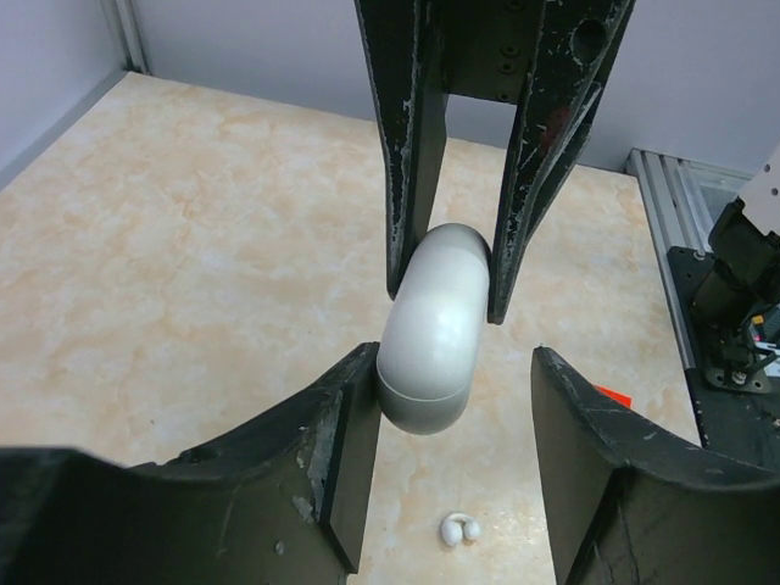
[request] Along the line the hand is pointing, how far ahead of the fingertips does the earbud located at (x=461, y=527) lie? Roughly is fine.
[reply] Approximately 0.04 m.
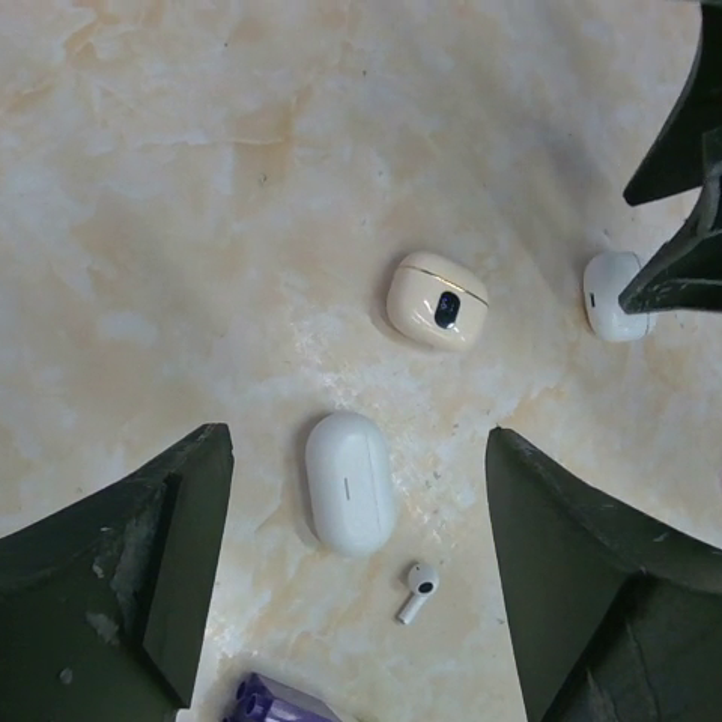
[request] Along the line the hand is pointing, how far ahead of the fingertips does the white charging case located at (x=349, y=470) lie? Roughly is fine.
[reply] Approximately 0.07 m.
